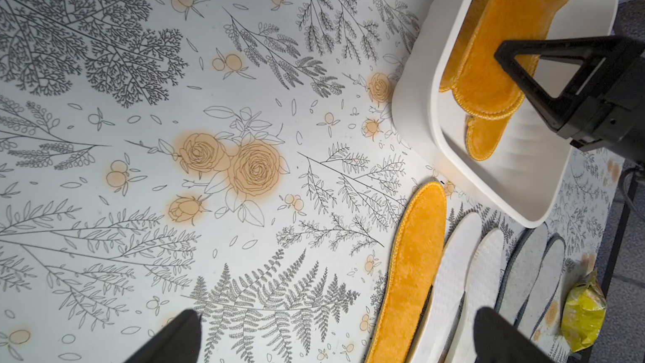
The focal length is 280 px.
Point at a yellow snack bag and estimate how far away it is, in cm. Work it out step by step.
Position in the image: (586, 304)
Edge pixels: (576, 351), (593, 270)
Size in pixels = sqrt((593 - 576)^2 + (351 - 270)^2) = 83 px
Physical size ≈ 14.7 cm
Distance = focal length * physical size / size in pixels = 280 * 14.7 / 83 = 49.6 cm
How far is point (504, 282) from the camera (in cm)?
42.3
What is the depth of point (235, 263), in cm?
22.4
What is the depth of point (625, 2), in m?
0.469
